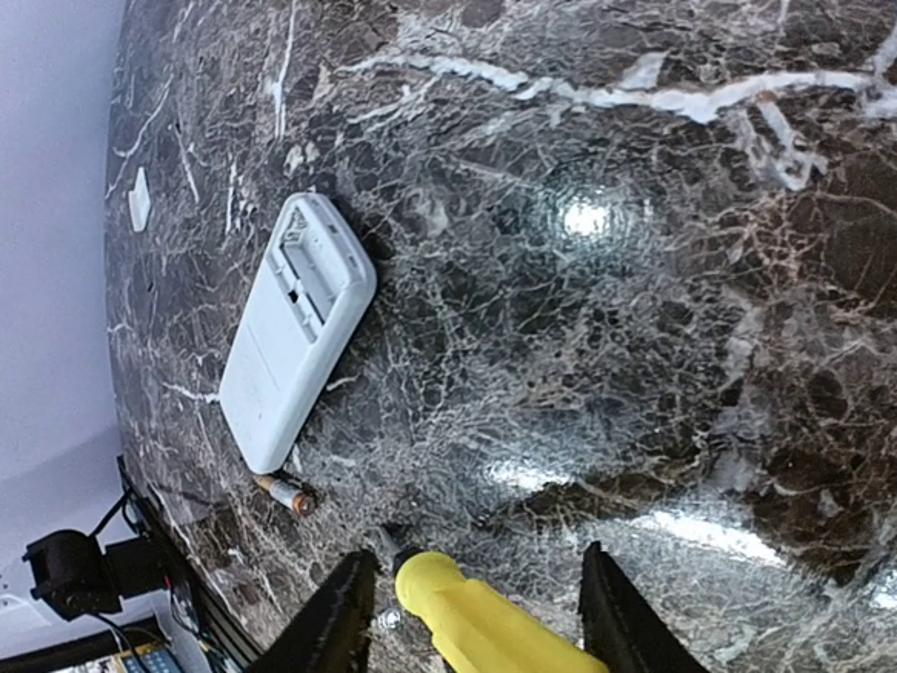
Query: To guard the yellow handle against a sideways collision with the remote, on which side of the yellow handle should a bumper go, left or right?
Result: Left.
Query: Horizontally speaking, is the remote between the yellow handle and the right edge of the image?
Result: No.
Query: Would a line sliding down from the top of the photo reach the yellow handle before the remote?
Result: No.
